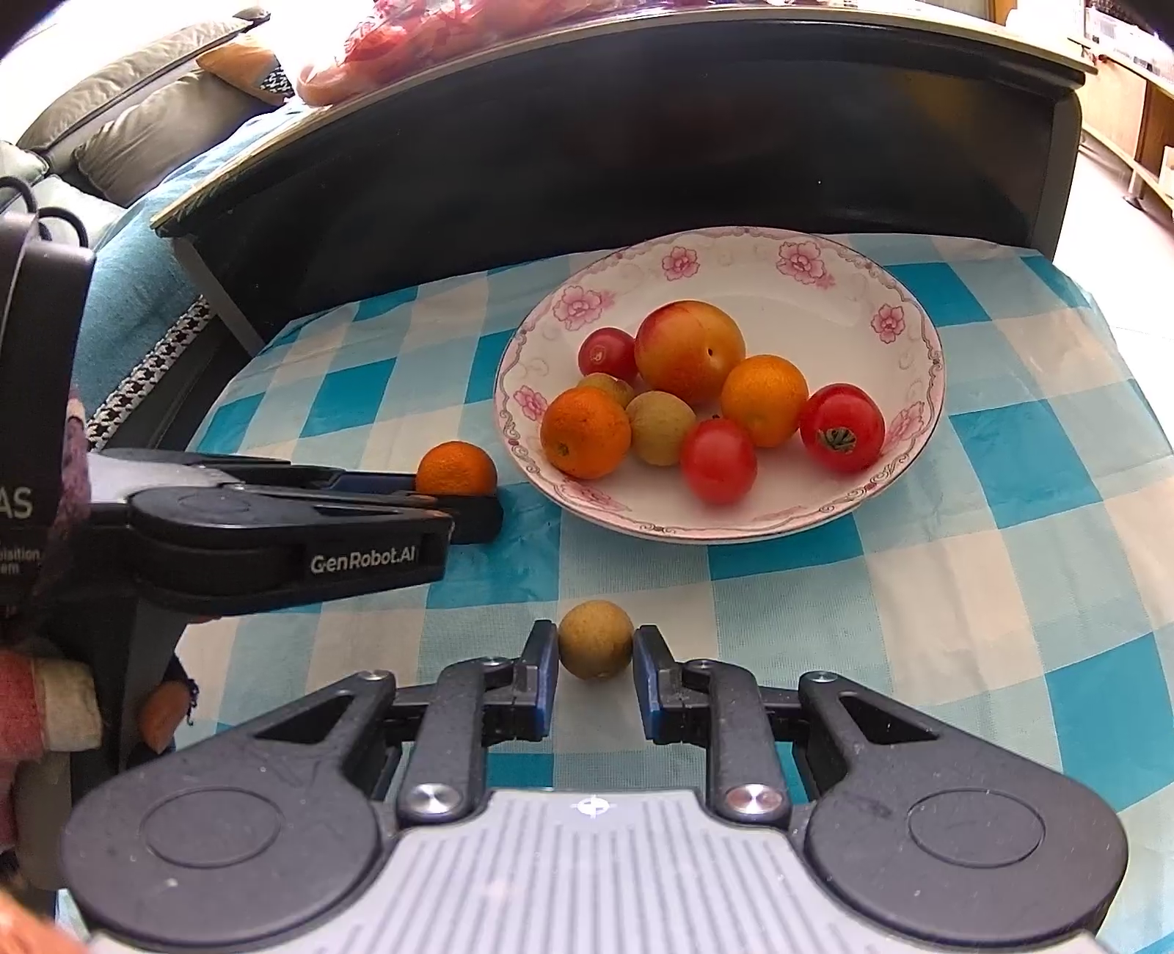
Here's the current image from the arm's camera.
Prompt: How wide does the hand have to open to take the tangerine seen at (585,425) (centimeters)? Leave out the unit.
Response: 3.2

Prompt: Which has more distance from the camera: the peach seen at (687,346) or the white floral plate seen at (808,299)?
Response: white floral plate

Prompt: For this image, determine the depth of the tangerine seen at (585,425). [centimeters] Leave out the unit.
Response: 18.4

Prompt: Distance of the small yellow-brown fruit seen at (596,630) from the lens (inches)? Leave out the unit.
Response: 5.4

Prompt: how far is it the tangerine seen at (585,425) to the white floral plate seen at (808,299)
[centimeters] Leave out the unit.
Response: 13.6

